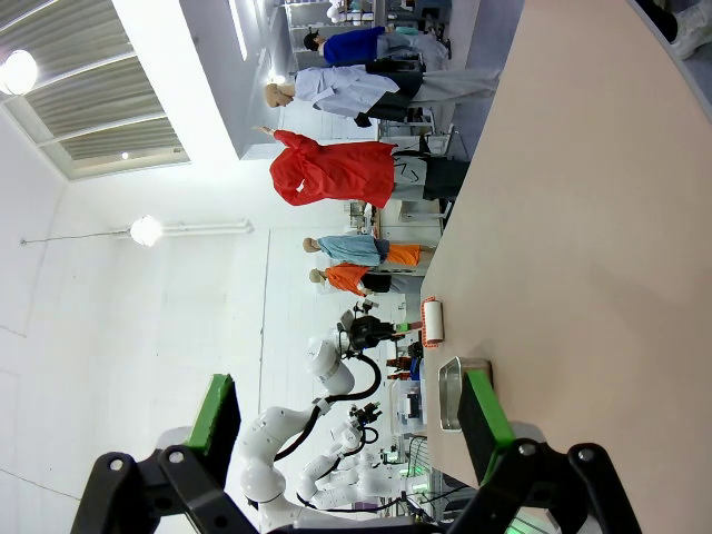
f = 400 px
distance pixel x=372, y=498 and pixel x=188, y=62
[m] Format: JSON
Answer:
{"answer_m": 3.70}
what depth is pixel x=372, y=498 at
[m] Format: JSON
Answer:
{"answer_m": 1.93}
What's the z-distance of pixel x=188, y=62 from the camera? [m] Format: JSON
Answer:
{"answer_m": 3.09}
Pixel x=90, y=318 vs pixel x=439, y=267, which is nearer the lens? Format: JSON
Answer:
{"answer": "pixel x=439, y=267"}
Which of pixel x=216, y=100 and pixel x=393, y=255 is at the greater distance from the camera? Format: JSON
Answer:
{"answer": "pixel x=393, y=255"}
